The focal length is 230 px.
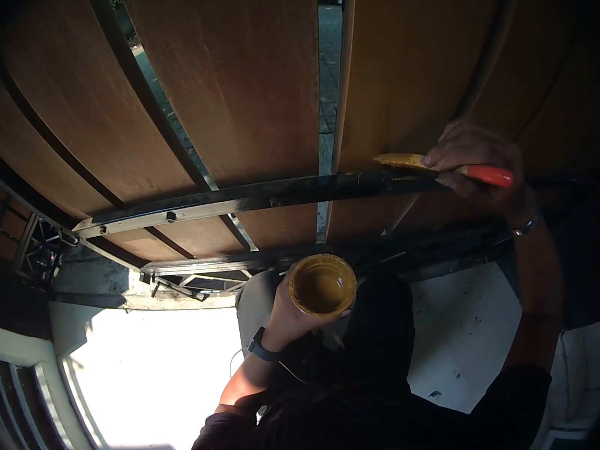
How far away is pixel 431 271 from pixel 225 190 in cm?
93.0

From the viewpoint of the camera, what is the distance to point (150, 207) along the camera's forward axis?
0.29 metres

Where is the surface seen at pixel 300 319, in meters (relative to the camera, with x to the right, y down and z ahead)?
(0.001, 0.134, 0.309)

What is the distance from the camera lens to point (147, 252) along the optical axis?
0.47 metres

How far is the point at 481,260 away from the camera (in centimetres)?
88.6

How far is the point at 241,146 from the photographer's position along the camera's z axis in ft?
0.78

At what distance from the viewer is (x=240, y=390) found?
32.6 cm

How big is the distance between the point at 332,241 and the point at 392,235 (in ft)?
0.51

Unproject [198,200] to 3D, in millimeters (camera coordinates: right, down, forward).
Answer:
(-140, -35, 299)

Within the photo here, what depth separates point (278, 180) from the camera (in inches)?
11.92

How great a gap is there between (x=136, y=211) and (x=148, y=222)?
2.8cm

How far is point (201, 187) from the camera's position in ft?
1.01

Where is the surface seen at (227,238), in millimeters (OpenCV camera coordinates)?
(-146, 28, 449)

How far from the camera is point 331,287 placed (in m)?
0.35

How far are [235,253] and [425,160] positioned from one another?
47.2 cm

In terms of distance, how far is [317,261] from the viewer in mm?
328

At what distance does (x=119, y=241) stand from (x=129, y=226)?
0.14 meters
